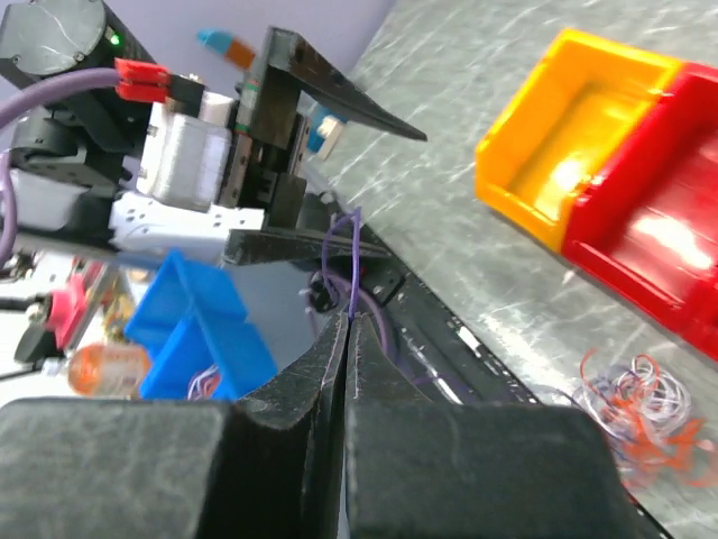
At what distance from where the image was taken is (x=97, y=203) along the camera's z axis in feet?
1.637

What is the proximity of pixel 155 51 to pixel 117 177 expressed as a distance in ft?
1.249

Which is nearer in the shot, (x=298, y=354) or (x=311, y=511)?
(x=311, y=511)

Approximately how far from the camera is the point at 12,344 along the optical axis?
4.586 ft

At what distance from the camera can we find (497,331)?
483 mm

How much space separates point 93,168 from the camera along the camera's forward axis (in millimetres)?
309

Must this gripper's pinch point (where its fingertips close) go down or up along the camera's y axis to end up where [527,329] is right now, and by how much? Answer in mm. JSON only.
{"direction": "down", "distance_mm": 47}

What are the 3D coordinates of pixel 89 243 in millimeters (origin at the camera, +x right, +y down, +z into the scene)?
(-323, -28, 506)

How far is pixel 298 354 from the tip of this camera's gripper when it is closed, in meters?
0.539

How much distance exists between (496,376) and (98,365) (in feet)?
2.476

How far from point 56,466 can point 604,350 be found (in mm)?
457

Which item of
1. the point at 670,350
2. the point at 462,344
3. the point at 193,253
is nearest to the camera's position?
the point at 670,350

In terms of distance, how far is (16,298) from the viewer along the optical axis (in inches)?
46.78

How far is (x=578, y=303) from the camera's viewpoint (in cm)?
43.5

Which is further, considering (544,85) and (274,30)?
(544,85)

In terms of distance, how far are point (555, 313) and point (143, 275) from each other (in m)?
0.743

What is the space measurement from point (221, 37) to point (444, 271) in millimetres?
424

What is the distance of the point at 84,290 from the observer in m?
1.260

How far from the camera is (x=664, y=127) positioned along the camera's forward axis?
37.1 centimetres

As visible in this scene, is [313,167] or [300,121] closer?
[300,121]

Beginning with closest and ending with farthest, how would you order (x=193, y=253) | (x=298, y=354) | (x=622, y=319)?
(x=622, y=319) → (x=298, y=354) → (x=193, y=253)

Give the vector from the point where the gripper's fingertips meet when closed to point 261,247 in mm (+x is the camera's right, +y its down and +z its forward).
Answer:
(-60, -31, 123)

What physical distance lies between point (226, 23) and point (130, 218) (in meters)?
0.327

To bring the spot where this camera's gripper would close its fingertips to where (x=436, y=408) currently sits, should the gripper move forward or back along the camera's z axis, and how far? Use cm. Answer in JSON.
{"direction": "back", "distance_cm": 11.6}

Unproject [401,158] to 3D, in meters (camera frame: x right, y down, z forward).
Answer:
(0.047, -0.155, 0.629)

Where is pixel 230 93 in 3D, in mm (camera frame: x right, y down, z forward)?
(-218, -276, 696)

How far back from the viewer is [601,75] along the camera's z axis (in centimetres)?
44.2
